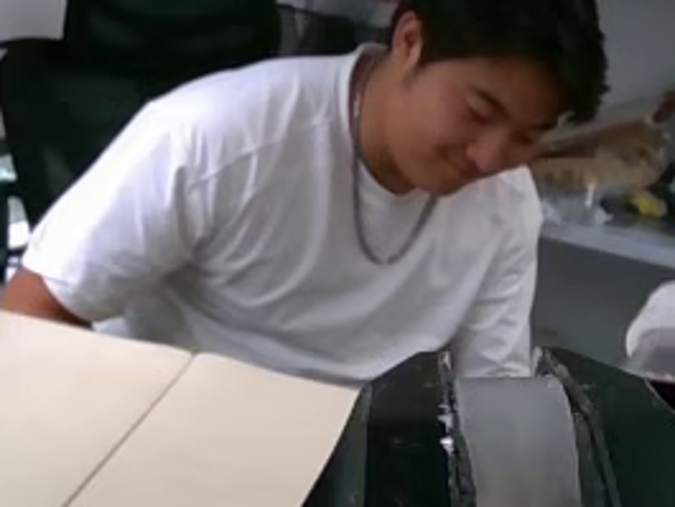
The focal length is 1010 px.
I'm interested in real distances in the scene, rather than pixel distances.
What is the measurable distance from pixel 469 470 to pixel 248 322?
3.316ft

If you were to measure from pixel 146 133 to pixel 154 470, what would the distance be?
0.503m

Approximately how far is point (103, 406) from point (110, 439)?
0.043 m

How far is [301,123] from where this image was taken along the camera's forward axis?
3.384 ft

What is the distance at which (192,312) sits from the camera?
1077mm

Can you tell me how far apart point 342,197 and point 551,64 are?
0.263m

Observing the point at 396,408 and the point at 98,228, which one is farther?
the point at 98,228

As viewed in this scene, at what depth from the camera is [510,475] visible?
0.257ft

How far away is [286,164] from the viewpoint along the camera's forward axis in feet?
3.358

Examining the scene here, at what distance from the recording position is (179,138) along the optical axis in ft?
3.243

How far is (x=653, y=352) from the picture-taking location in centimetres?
16.5

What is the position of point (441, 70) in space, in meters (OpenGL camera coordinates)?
(0.099, 0.172, -0.958)

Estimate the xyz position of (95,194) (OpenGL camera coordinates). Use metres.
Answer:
(-0.231, 0.055, -0.985)

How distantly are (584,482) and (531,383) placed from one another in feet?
0.045

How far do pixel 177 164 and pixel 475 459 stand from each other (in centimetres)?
92.4

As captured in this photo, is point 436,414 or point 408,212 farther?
point 408,212

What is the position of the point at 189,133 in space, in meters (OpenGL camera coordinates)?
(-0.141, 0.114, -0.991)

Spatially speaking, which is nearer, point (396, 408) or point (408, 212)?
point (396, 408)

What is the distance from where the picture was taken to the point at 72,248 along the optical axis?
0.972m

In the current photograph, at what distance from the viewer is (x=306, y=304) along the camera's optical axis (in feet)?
3.557

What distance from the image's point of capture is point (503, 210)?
1151mm
